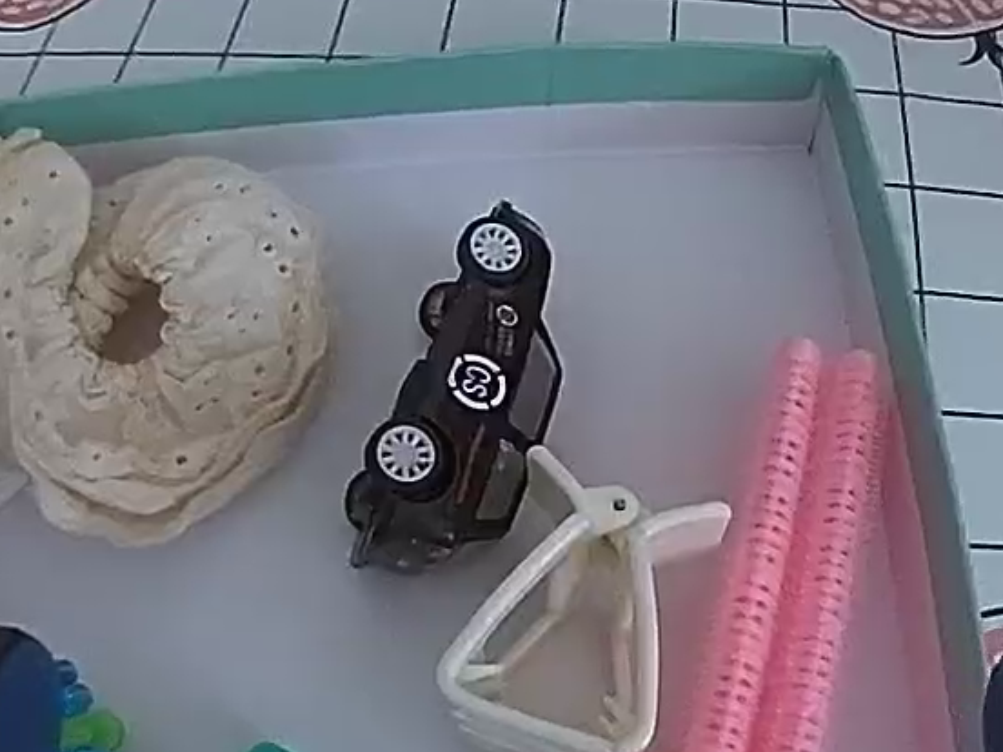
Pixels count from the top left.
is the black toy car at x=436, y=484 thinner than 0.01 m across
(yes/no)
no
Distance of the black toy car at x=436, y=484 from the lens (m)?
about 0.181 m
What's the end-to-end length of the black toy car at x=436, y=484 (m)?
about 0.067 m
